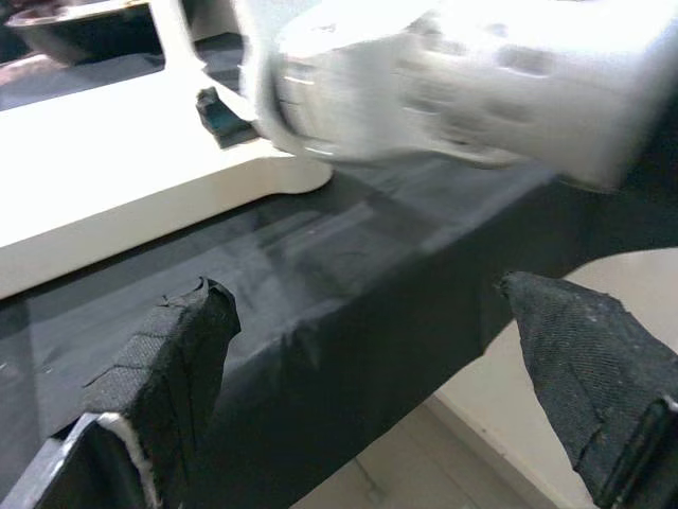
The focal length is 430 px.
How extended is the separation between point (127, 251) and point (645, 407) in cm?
32.5

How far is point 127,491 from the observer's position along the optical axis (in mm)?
63

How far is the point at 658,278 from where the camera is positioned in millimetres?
394

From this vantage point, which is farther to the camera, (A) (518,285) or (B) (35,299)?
(B) (35,299)

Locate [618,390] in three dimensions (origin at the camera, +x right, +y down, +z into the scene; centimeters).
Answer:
(4.3, 2.1, 6.7)

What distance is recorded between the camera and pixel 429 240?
0.29m

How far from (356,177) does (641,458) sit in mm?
319

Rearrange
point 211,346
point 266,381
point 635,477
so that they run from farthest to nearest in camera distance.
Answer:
point 266,381
point 211,346
point 635,477

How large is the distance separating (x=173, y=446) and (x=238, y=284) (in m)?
0.21

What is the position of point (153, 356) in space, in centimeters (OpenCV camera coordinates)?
(-3.1, 1.6, 6.9)

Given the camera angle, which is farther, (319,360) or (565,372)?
(319,360)

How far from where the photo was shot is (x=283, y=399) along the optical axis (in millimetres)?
233

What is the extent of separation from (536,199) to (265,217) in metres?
0.20

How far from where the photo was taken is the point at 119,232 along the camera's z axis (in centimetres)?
30.4

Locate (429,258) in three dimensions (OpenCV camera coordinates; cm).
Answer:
(5.6, 0.2, 27.7)

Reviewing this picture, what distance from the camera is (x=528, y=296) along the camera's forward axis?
95 mm

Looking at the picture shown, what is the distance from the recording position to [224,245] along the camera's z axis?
31.0cm

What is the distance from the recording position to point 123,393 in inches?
2.45

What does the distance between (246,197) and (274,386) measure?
0.549ft

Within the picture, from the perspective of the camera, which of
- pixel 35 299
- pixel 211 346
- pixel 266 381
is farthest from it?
pixel 35 299

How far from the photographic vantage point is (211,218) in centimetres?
33.8

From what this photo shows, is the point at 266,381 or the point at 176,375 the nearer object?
the point at 176,375

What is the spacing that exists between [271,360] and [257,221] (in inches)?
5.25
